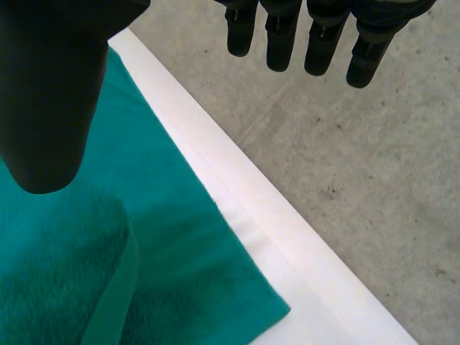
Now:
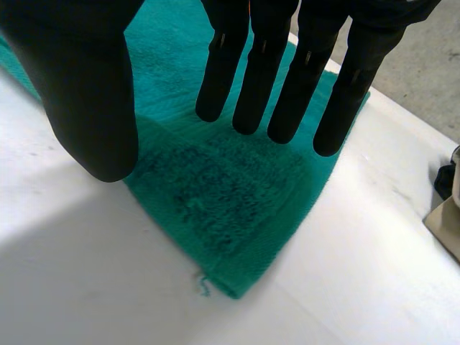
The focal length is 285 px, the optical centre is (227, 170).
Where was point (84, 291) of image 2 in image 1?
out of view
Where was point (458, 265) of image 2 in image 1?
out of view
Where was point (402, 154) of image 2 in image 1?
out of view
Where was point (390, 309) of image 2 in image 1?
out of view
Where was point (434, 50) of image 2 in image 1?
[421, 260]
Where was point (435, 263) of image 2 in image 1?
out of view
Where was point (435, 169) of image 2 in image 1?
out of view
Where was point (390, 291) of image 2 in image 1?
out of view
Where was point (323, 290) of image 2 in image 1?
out of view
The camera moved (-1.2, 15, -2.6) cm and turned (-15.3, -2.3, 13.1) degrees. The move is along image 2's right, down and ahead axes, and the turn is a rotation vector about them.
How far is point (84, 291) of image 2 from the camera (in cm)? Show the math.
In image 1: out of view, so can't triangulate
Depth ≈ 9.0 cm
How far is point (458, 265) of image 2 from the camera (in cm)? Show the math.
In image 1: out of view, so can't triangulate
Depth ≈ 17.8 cm
